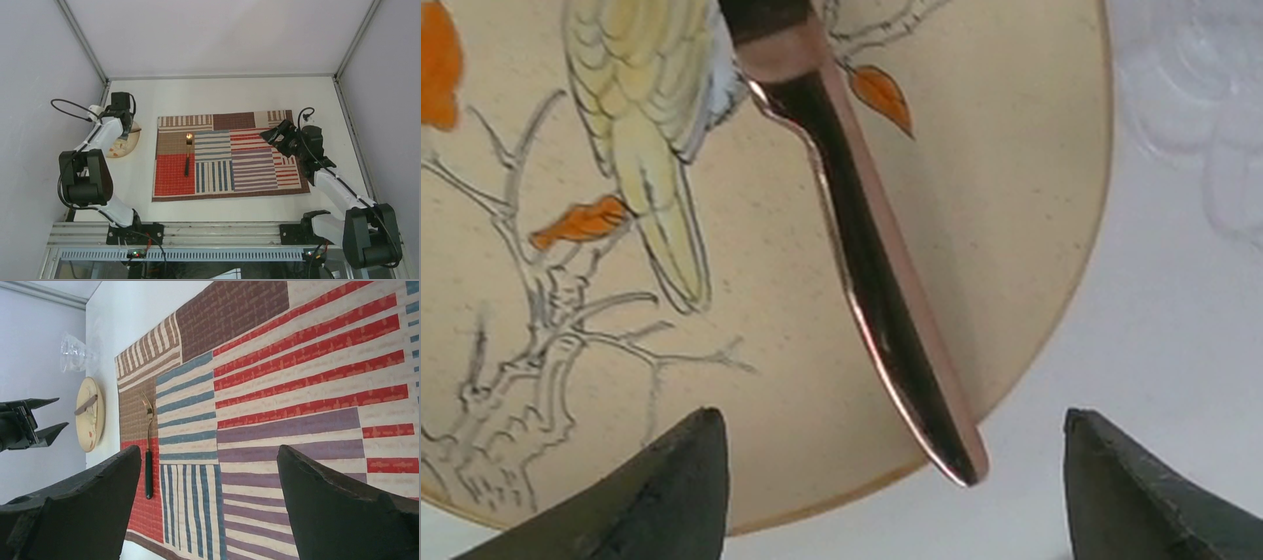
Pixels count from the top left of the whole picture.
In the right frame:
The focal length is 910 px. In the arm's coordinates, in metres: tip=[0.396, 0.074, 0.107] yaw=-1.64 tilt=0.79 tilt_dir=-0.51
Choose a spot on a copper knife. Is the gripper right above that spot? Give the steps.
Copper knife: at (857, 231)
Where the gripper would land: (766, 345)
Offset right in the picture ≈ 0.016 m
Offset up in the picture ≈ 0.029 m
Picture right, in the arm's axes = (cos(yaw), sin(yaw)) = (cos(-1.64), sin(-1.64)) = (-0.069, -0.998)
Picture up, in the arm's axes = (-sin(yaw), cos(yaw)) = (0.998, -0.069)
Move = offset right × picture right + offset up × picture up = 0.016 × (-0.069, -0.998) + 0.029 × (0.998, -0.069) = (0.028, -0.018) m
Target = tip + move = (0.396, 0.074) + (0.028, -0.018) = (0.424, 0.056) m
Distance to move = √(0.028² + (-0.018)²) = 0.033 m
Lined up (within 0.02 m)? 0.033 ≥ 0.02, so no
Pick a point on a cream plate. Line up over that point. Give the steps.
Cream plate: at (437, 300)
Where the gripper would land: (766, 345)
Offset right in the picture ≈ -0.071 m
Offset up in the picture ≈ 0.016 m
Picture right, in the arm's axes = (cos(yaw), sin(yaw)) = (cos(-1.64), sin(-1.64)) = (-0.069, -0.998)
Picture up, in the arm's axes = (-sin(yaw), cos(yaw)) = (0.998, -0.069)
Move = offset right × picture right + offset up × picture up = -0.071 × (-0.069, -0.998) + 0.016 × (0.998, -0.069) = (0.021, 0.070) m
Target = tip + move = (0.396, 0.074) + (0.021, 0.070) = (0.417, 0.144) m
Distance to move = √(0.021² + 0.070²) = 0.073 m
Lined up before moving (within 0.02 m)? 0.073 ≥ 0.02, so no
